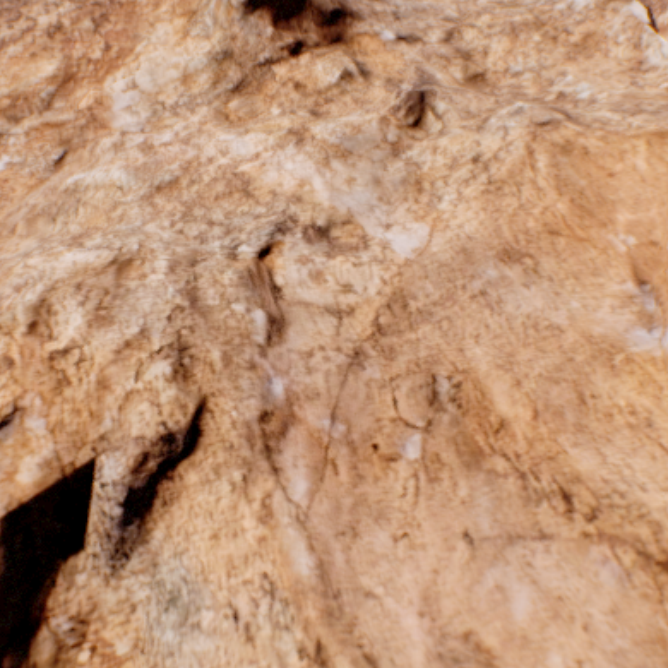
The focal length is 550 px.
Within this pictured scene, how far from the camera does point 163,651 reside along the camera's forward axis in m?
10.7

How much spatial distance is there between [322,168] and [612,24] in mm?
14232

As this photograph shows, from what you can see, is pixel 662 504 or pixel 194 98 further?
pixel 194 98

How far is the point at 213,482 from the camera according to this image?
38.7ft

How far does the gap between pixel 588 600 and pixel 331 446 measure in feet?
19.2

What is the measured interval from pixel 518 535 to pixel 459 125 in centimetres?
1309

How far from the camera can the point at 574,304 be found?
14650 mm

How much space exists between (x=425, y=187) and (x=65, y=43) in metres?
17.8

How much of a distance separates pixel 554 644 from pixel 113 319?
1149 cm

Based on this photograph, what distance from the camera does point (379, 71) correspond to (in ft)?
74.3

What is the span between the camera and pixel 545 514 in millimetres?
12326

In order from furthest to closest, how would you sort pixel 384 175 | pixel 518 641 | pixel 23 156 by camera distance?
1. pixel 23 156
2. pixel 384 175
3. pixel 518 641

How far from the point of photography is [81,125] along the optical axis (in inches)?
832

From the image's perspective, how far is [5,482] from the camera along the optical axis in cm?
1124

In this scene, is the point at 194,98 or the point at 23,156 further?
the point at 194,98

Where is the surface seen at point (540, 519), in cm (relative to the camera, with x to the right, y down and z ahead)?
(439, 403, 1230)

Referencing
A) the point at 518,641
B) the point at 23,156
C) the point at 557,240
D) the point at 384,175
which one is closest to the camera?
the point at 518,641

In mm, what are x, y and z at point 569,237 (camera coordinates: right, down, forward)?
(6138, -2552, 15224)

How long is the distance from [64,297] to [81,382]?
2.56 meters

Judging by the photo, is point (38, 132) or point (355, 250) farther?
point (38, 132)

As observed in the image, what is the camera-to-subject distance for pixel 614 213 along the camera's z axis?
15.5m

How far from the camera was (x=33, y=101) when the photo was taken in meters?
21.6

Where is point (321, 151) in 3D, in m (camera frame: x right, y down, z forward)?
(-0.51, -5.96, 18.05)
